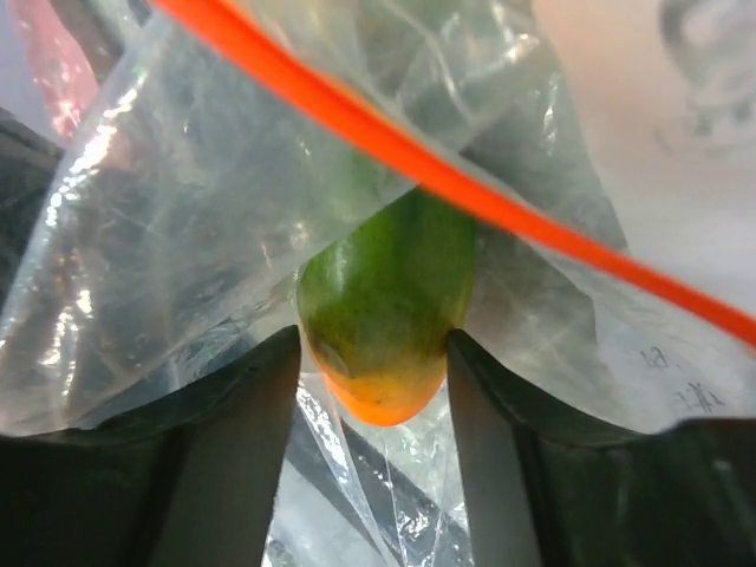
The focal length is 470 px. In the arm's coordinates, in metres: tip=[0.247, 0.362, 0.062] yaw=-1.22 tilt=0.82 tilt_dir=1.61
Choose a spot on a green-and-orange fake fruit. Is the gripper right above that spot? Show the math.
Green-and-orange fake fruit: pixel (384, 307)
Going straight down, the gripper lands at: (370, 338)
Error right in the image: about 0.008 m
Error up in the image: about 0.018 m
Image right, in the arm's axes = (cos(yaw), sin(yaw)) = (cos(-1.22), sin(-1.22)) = (0.344, -0.939)
Image up, in the arm's axes = (-sin(yaw), cos(yaw)) = (0.939, 0.344)
Move = error right * image right + error up * image up = 0.008 * (0.344, -0.939) + 0.018 * (0.939, 0.344) = (0.020, -0.001) m
Target = tip + move = (0.247, 0.362) + (0.020, -0.001) = (0.267, 0.361) m
Distance to move = sqrt(0.020^2 + (-0.001)^2) = 0.02002 m
Lined up (within 0.02 m)? 0.02002 >= 0.02, so no
